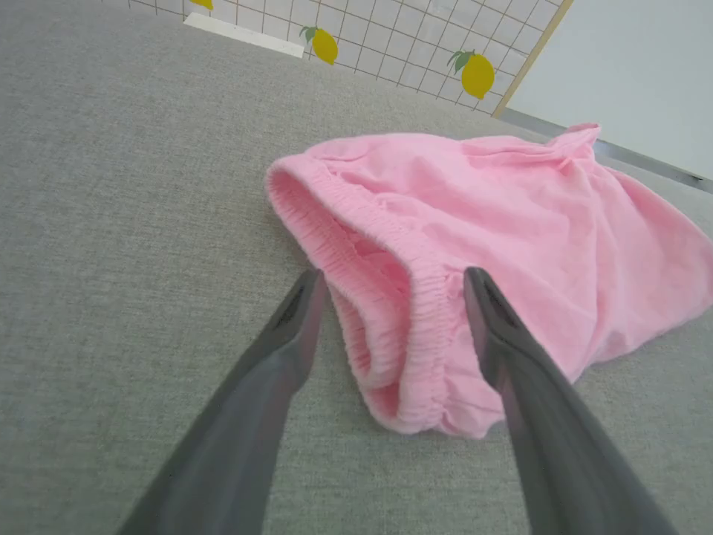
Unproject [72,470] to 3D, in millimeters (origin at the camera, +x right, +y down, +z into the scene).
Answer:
(-84, 60, 109)

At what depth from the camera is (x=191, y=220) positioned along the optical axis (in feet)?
0.541

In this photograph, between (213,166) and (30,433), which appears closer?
(30,433)

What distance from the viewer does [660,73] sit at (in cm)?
89.6

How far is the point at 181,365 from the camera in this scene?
132 mm

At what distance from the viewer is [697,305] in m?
0.208

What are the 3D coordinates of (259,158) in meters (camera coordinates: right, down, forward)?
(-0.053, -0.060, 0.198)

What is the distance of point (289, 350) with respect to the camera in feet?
0.269

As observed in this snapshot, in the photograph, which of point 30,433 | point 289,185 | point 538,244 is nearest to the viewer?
point 30,433

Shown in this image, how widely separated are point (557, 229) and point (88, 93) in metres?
0.267

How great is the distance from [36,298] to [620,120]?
1.355 meters

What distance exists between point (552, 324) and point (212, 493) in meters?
0.136

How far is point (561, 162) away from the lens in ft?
0.837

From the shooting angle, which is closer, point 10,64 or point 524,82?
point 10,64

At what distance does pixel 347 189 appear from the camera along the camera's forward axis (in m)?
0.145

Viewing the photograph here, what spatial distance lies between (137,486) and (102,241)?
92mm

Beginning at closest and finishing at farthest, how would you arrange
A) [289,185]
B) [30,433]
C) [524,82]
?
[30,433] < [289,185] < [524,82]

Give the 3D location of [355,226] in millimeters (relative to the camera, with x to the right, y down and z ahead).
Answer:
(0, -16, 133)

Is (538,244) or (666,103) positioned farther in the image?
(666,103)

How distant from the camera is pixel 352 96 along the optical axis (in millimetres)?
270

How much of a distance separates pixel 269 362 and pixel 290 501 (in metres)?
0.070

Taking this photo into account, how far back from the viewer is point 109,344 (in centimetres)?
12.9
